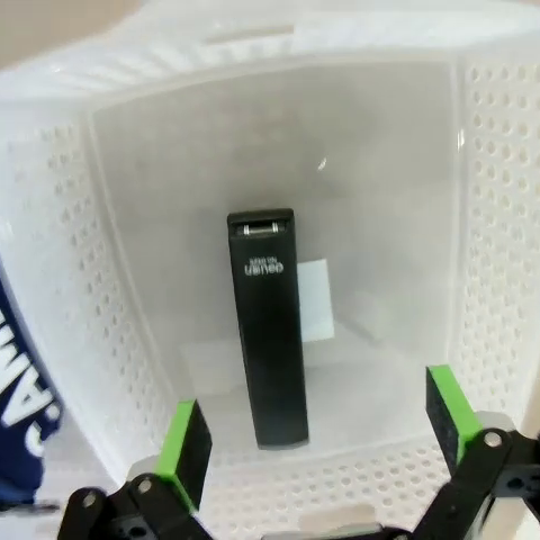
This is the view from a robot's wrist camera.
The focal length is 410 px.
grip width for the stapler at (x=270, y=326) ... 27 millimetres
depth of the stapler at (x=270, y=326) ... 178 millimetres
